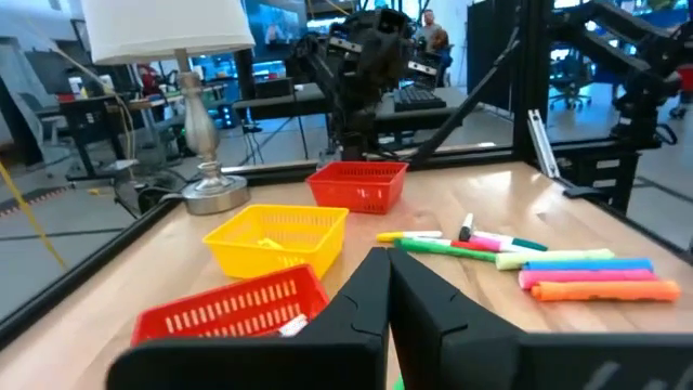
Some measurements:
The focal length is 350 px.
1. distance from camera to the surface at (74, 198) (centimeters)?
Its depth is about 373.2 cm.
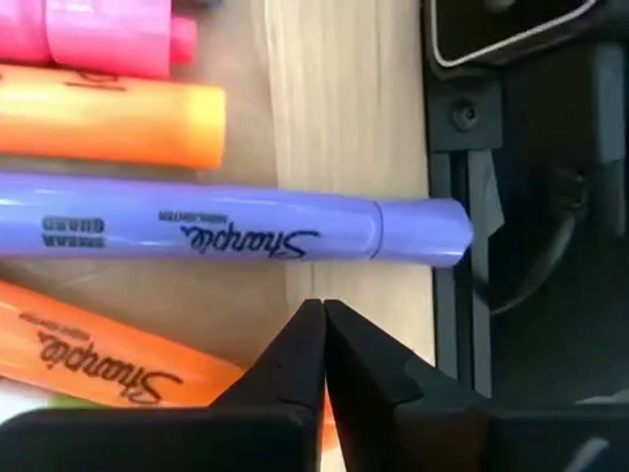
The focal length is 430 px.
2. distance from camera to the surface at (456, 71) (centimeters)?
Its depth is about 11.3 cm.
